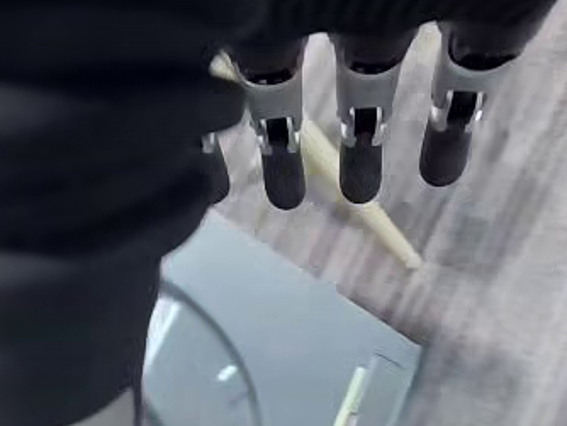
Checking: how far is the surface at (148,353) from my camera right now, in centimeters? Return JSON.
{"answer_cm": 26.5}
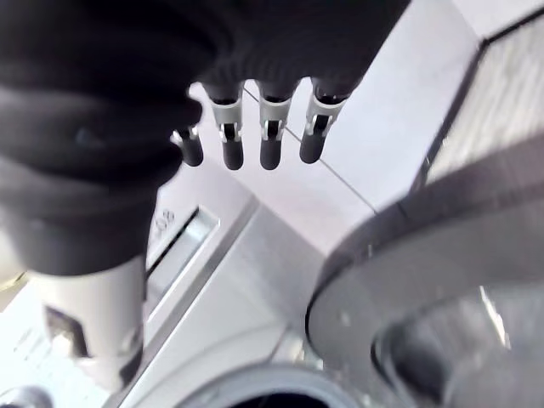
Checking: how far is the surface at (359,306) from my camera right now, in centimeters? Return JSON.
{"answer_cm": 19.1}
